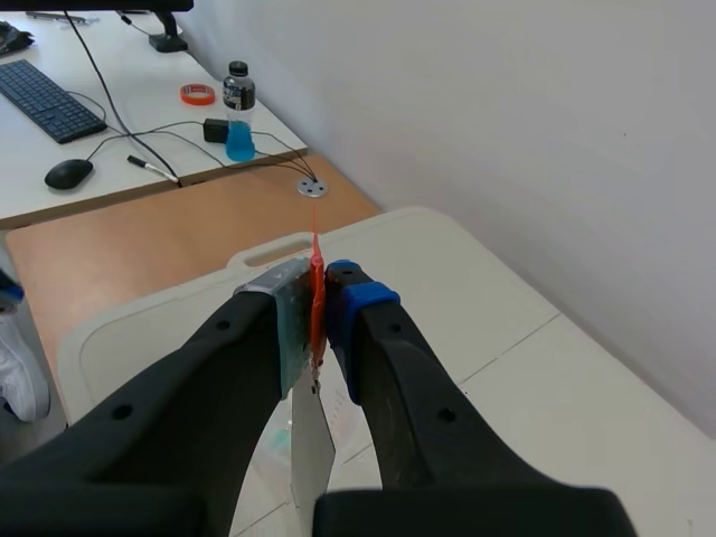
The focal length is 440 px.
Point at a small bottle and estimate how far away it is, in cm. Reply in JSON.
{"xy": [239, 88], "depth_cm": 95.0}
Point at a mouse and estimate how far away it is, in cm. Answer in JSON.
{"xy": [68, 173], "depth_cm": 90.4}
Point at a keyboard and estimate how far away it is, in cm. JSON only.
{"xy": [43, 101], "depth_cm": 109.1}
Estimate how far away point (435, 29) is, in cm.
75.5
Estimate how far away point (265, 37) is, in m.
1.19
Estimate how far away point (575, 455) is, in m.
0.45
